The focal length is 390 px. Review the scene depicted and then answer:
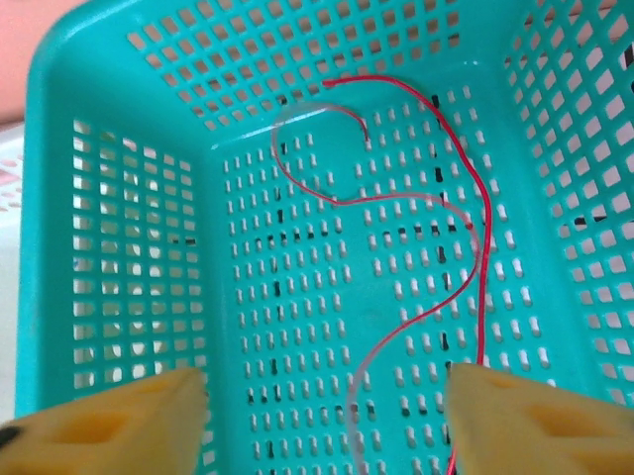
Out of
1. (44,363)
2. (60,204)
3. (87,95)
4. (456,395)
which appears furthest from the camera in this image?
(87,95)

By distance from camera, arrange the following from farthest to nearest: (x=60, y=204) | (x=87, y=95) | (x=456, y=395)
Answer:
(x=87, y=95), (x=60, y=204), (x=456, y=395)

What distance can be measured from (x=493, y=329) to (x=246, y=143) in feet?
0.622

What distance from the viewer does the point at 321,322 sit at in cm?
22.9

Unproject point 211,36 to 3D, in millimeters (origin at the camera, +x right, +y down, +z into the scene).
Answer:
(-55, -107, 201)

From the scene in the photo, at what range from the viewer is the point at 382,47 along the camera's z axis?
217 millimetres

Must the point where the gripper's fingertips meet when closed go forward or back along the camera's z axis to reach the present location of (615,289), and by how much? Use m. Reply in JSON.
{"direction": "forward", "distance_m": 0.063}

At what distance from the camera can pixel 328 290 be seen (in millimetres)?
232

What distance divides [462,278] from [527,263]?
0.107 ft

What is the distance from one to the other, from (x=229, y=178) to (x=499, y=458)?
23.4cm

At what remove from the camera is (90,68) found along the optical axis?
0.659 ft

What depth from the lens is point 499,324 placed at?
7.80 inches

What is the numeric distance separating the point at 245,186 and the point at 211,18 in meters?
0.101

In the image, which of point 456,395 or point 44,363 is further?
point 44,363

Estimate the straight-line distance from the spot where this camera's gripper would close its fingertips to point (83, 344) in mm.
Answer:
133

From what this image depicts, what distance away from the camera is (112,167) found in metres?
0.208

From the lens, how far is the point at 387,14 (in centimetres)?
20.4

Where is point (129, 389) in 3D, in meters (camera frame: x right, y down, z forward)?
(-0.038, 0.030, 0.078)

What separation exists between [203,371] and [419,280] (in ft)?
0.443

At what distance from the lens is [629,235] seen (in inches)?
5.81

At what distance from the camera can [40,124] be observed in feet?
0.605

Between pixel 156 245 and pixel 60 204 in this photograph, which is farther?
pixel 156 245

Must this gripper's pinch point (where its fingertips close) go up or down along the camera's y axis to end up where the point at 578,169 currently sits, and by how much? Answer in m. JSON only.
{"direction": "up", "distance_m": 0.066}

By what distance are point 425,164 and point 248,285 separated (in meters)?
0.130

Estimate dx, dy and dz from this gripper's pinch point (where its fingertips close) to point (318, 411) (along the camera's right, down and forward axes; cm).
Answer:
(-0.1, 6.2, 12.8)

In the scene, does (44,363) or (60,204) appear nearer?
(44,363)

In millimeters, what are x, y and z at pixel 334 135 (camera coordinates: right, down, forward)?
(11, -68, 248)
